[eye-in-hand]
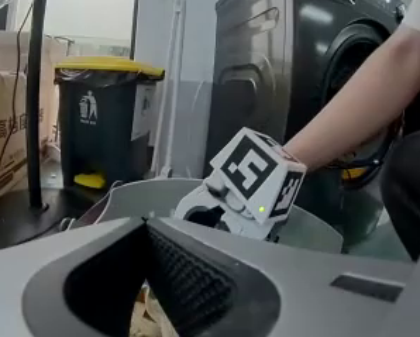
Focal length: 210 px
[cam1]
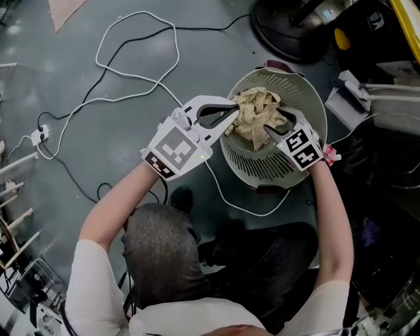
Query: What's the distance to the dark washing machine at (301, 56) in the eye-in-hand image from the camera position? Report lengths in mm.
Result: 429
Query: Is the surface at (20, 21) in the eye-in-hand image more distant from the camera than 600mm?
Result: Yep.
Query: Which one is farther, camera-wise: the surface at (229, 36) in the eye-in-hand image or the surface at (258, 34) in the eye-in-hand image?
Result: surface at (229, 36) in the eye-in-hand image
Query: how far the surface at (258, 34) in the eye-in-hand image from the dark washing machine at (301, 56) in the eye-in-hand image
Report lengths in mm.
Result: 163
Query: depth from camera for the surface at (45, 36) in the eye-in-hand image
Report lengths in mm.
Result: 680
